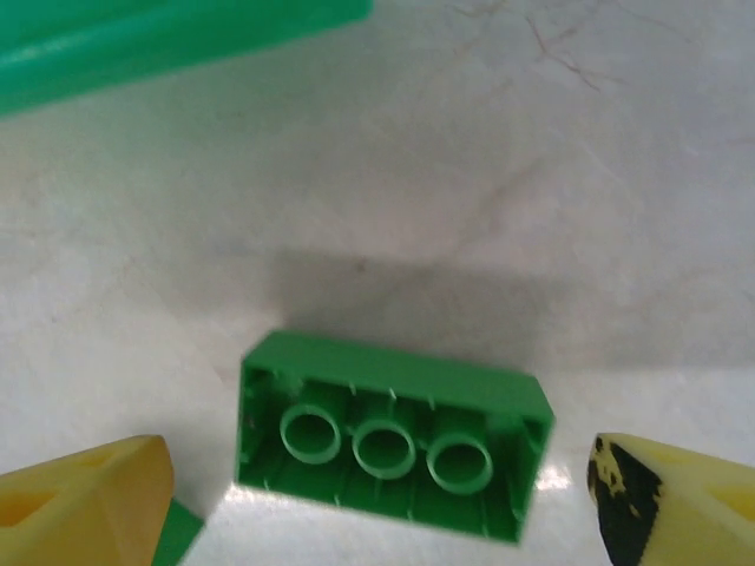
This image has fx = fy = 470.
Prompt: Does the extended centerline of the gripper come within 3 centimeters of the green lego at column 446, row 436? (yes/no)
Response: Yes.

